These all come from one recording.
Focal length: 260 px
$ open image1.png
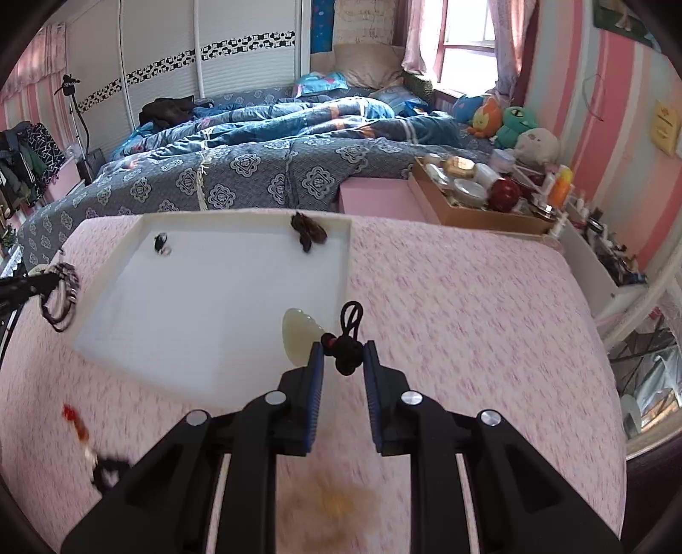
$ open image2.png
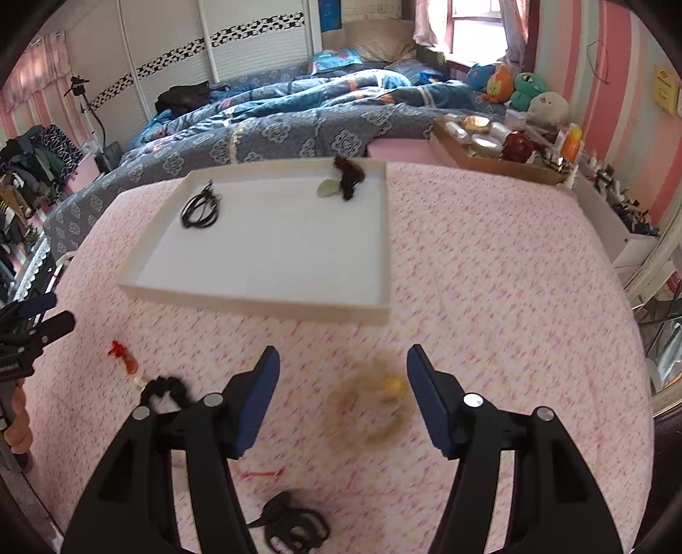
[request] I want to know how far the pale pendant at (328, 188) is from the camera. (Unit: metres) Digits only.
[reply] 0.343
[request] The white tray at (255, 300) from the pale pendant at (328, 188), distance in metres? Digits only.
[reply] 0.198
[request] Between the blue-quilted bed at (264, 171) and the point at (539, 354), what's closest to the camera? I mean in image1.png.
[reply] point at (539, 354)
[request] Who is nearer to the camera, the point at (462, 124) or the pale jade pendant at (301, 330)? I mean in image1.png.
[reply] pale jade pendant at (301, 330)
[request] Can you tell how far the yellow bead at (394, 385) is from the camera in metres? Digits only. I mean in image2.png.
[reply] 0.172
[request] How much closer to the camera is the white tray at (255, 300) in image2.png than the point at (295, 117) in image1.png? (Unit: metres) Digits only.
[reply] 0.832
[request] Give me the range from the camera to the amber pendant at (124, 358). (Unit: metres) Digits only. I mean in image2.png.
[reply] 0.210
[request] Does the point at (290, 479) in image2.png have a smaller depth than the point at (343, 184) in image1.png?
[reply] Yep.
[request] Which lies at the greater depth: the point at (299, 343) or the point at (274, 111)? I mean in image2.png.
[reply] point at (274, 111)
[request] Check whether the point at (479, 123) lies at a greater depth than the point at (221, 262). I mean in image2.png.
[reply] Yep.
